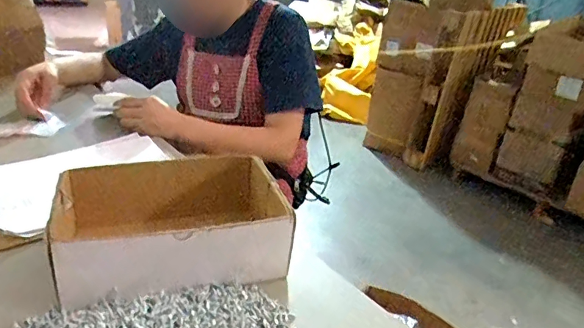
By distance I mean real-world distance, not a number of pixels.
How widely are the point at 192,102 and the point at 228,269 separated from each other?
0.746m

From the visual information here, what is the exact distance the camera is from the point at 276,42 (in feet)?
3.466

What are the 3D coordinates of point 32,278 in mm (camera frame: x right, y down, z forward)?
(-293, 130, 529)

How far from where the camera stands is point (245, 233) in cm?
53.8

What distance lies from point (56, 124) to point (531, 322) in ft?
5.784

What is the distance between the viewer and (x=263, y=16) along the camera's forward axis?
107.9 centimetres

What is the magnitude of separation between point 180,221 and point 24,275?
0.210 meters

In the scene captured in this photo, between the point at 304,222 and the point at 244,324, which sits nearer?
the point at 244,324

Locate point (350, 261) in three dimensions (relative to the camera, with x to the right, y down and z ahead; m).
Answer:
(0.292, 0.491, 2.352)

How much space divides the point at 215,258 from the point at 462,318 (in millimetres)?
1635

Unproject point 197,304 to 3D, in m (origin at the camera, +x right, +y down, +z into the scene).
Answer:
(-0.096, 0.142, 0.473)

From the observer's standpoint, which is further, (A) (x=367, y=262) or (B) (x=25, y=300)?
(A) (x=367, y=262)

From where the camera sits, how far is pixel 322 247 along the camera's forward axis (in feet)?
7.786

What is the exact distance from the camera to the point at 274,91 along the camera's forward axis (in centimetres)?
109.9

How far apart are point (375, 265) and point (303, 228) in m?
0.407

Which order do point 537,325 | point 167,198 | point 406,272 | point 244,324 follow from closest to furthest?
point 244,324 → point 167,198 → point 537,325 → point 406,272

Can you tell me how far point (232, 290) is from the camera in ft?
1.686

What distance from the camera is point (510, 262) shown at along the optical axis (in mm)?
2191

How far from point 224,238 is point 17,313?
0.733 feet

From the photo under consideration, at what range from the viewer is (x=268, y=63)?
107.8 cm

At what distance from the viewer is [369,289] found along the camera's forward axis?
1094 millimetres

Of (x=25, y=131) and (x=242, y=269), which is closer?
(x=242, y=269)

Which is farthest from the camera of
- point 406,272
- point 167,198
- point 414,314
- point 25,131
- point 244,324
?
point 406,272
